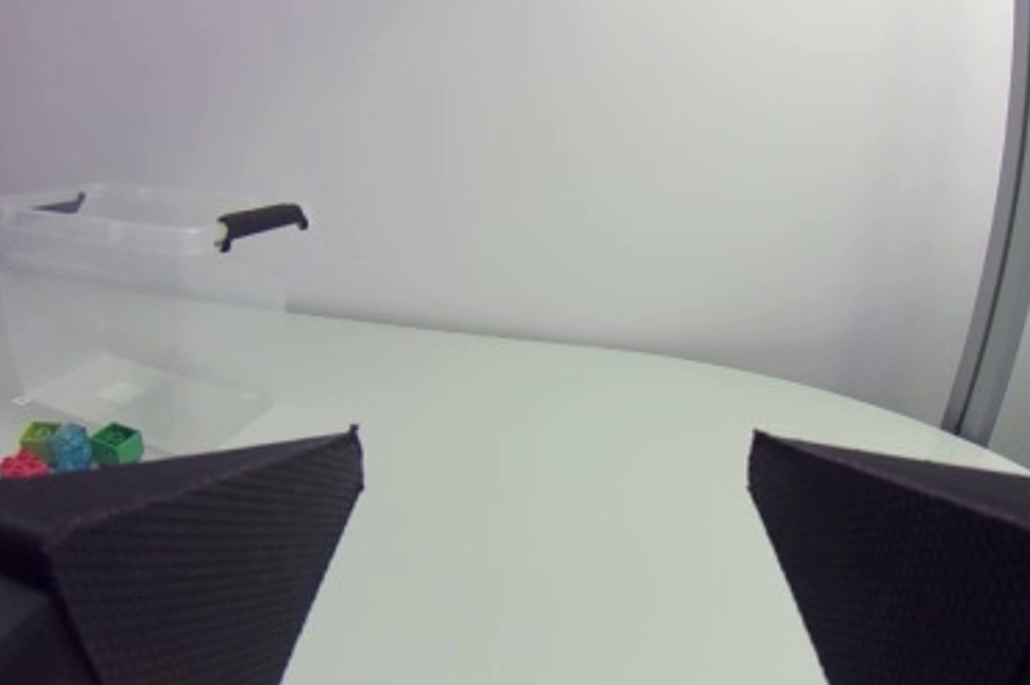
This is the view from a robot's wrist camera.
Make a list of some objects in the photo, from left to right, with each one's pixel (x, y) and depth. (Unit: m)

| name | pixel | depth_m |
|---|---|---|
| green toy block | [37, 439] | 0.330 |
| blue toy block | [70, 445] | 0.332 |
| green toy block | [115, 445] | 0.363 |

